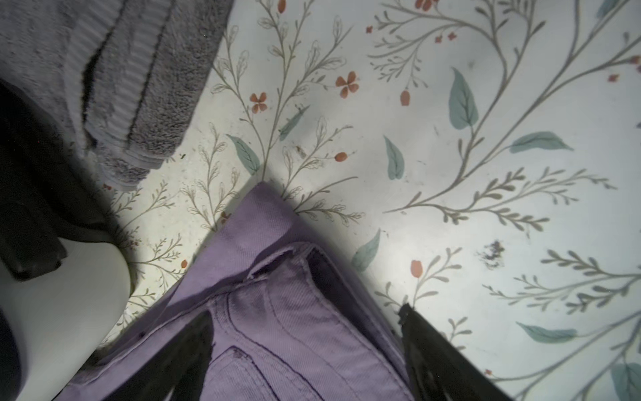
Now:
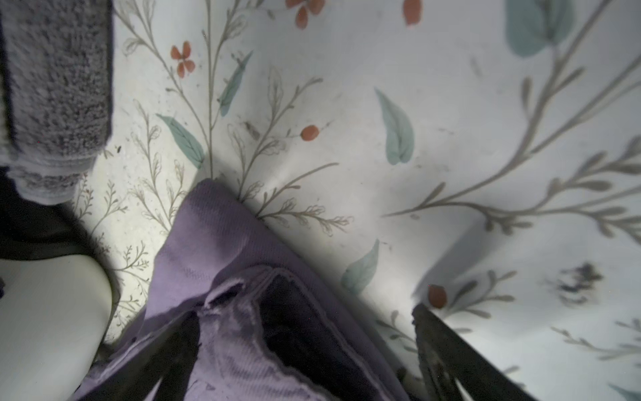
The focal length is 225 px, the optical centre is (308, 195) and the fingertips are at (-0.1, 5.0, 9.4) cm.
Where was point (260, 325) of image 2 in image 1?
[310, 272]
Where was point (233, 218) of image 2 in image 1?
[282, 208]
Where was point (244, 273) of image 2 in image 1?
[291, 244]
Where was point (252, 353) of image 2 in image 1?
[305, 288]
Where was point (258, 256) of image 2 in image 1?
[298, 236]
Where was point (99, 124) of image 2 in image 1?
[180, 136]
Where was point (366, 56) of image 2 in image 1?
[379, 117]
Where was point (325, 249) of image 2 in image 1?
[342, 236]
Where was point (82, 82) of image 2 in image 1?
[184, 107]
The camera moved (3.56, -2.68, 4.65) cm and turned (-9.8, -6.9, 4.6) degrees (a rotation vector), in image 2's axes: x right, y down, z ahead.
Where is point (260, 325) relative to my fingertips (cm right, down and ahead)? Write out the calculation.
Match in image 1: (310, 272)
Lens distortion: small
Corrected for the turn = (310, 272) rotated by (9.8, 6.9, -4.6) degrees = (341, 230)
Disparity in y = 230 - 325 = -95 px
Pixels from centre = 230 - 195 = 35 px
Depth = (focal length * move down - pixels from centre * move ahead) / disparity = (225 * (-2.68) - 35 * 4.65) / (-95) = (-603 - 162.75) / (-95) = -765.75 / (-95) = 8.1 cm
Right of the camera ≈ -1.7 cm
Down from the camera ≈ 4.4 cm
Offset = (right, down, depth) - fingertips = (-1.7, 4.4, 8.1) - (-0.1, 5.0, 9.4) = (-1.6, -0.6, -1.3) cm
Is that point where the fingertips would close? maybe
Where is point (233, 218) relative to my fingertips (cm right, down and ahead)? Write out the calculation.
Match in image 1: (282, 208)
Lens distortion: small
Corrected for the turn = (282, 208) rotated by (9.8, 6.9, -4.6) degrees = (309, 170)
Disparity in x = 309 - 233 = 76 px
Pixels from centre = 309 - 308 = 1 px
Depth = (focal length * move right - pixels from centre * move ahead) / disparity = (225 * 3.56 - 1 * 4.65) / 76 = (801 - 4.65) / 76 = 796.35 / 76 = 10.5 cm
Right of the camera = (x - centre x) * depth / focal length = (233 - 308) * 10.5 / 225 = -3.5 cm
Down from the camera = (y - centre y) * depth / focal length = (218 - 195) * 10.5 / 225 = 1.1 cm
Offset = (right, down, depth) - fingertips = (-3.5, 1.1, 10.5) - (-0.1, 5.0, 9.4) = (-3.4, -3.9, 1.1) cm
Is that point where the fingertips would close? no
